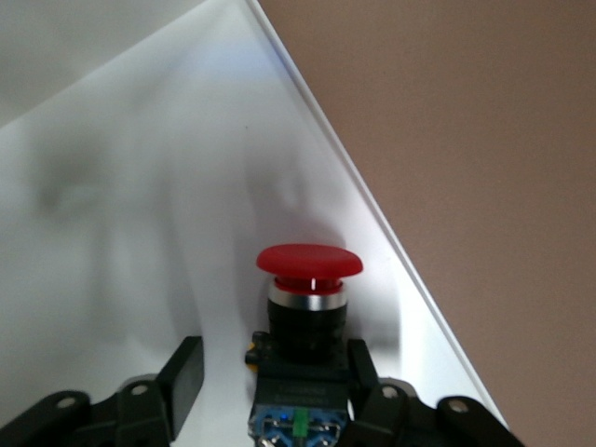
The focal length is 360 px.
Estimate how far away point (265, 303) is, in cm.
15.6
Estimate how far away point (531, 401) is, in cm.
18.2
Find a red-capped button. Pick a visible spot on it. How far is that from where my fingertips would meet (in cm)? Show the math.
Where the fingertips would meet: pixel (276, 356), depth ≈ 16.4 cm
Red-capped button: pixel (303, 267), depth ≈ 12.8 cm
Ahead = object depth - fingertip depth = 12.8 - 16.4 = -3.6 cm
Right of the fingertips ≈ 1.2 cm
Down from the fingertips ≈ -4.5 cm
Distance = sqrt(ahead^2 + right^2 + down^2) = sqrt((-3.6)^2 + 1.2^2 + (-4.5)^2) = 5.9 cm
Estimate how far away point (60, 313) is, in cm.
15.8
